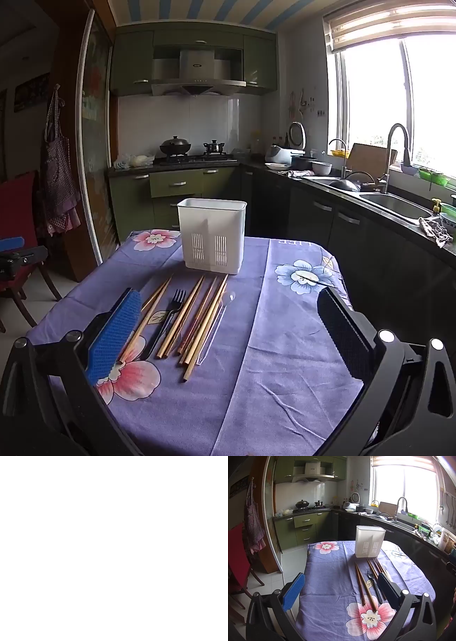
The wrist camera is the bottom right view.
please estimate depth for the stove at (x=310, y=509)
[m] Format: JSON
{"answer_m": 1.717}

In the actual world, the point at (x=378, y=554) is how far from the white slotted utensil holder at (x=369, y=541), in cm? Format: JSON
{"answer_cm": 10.8}

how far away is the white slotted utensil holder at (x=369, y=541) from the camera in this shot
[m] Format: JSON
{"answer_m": 0.407}

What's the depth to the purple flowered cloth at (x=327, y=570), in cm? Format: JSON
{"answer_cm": 37.5}

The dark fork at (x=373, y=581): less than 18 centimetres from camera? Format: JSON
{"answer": false}

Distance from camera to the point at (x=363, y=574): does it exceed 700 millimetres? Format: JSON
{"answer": false}

